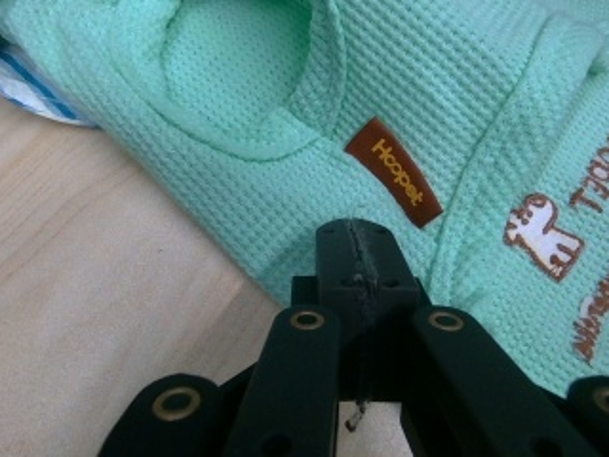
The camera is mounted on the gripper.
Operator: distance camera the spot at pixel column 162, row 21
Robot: approx. 12.7 centimeters
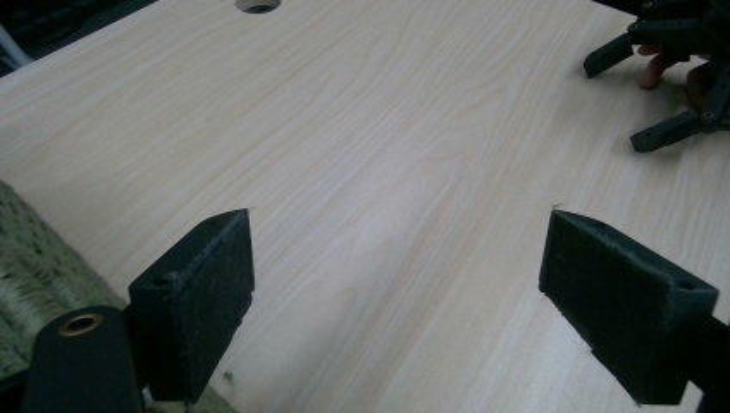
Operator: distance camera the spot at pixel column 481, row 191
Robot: approx. 28.0 centimeters
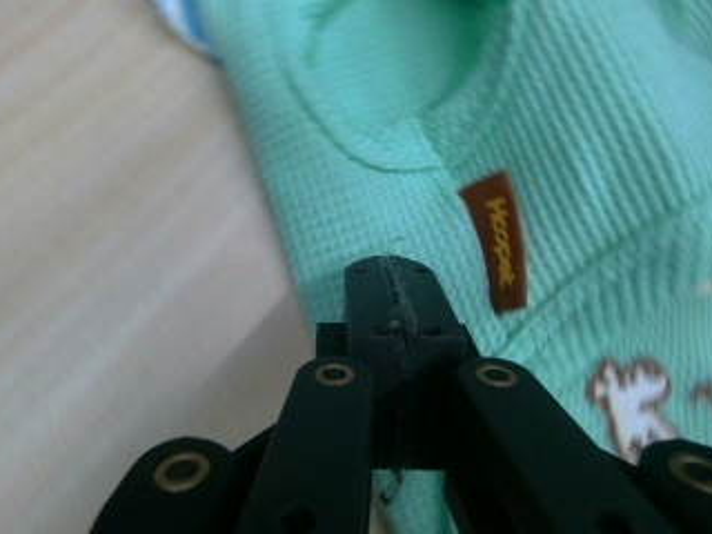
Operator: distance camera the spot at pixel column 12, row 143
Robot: approx. 11.7 centimeters
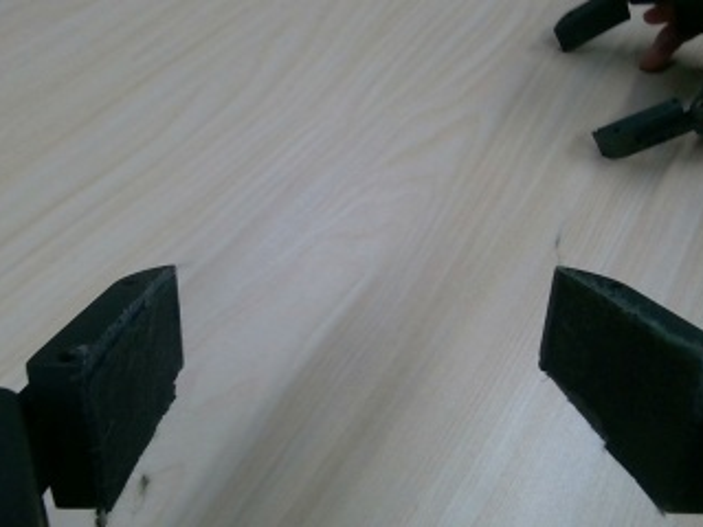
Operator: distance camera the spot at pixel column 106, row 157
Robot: approx. 24.1 centimeters
